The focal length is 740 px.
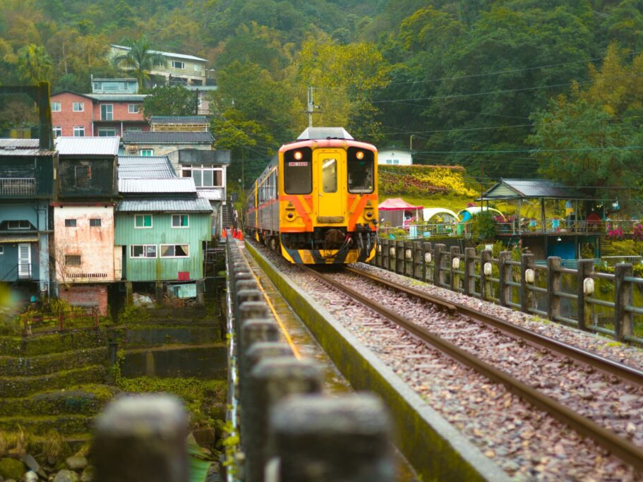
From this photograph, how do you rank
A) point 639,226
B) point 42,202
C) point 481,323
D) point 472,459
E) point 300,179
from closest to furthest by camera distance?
point 472,459 < point 481,323 < point 300,179 < point 42,202 < point 639,226

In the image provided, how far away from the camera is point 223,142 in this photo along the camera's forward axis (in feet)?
157

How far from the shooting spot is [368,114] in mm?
60156

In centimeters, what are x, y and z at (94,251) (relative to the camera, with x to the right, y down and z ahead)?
(-880, 41, 2872)

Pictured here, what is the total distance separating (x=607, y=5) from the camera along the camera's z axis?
62.5 meters

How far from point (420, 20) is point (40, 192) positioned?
49.2 metres

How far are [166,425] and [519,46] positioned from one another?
5782 centimetres

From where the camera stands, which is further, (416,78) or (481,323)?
(416,78)

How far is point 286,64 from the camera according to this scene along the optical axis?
78579 millimetres

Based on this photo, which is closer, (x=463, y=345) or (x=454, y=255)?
(x=463, y=345)

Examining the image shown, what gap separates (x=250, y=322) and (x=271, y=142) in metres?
45.9

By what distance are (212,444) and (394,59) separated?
51926 millimetres

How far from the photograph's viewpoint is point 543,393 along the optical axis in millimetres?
5901

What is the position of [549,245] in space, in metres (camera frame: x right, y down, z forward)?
(10.26, 0.22, 33.69)

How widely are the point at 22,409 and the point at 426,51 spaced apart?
2046 inches

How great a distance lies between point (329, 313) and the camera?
368 inches

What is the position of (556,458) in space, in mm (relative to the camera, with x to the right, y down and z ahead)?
(1331, 1231, 4239)

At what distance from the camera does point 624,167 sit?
1406 inches

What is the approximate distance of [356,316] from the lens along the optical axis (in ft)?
32.2

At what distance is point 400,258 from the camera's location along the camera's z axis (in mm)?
18625

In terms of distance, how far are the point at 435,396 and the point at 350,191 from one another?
11.0 meters

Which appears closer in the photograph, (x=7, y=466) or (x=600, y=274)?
(x=600, y=274)

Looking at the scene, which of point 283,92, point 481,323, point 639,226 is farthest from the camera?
point 283,92
